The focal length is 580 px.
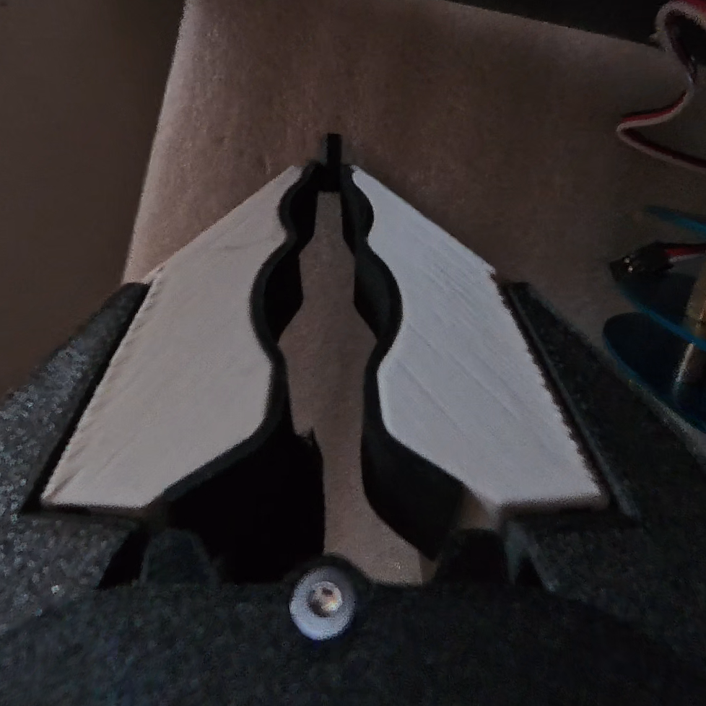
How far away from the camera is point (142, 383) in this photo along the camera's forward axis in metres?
0.079

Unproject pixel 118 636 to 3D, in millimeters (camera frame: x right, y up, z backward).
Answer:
(-20, -23, -55)

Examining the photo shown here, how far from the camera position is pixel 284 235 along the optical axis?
0.104m

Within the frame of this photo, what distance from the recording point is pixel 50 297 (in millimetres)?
154

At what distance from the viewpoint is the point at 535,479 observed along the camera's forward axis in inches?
2.82

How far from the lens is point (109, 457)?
0.234 ft

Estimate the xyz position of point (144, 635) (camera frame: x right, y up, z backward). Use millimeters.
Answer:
(-18, -23, -55)

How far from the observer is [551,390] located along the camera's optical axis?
8.1 centimetres

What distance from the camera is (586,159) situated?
0.156 metres

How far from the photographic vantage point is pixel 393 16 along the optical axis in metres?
0.144

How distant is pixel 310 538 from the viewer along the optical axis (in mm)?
169
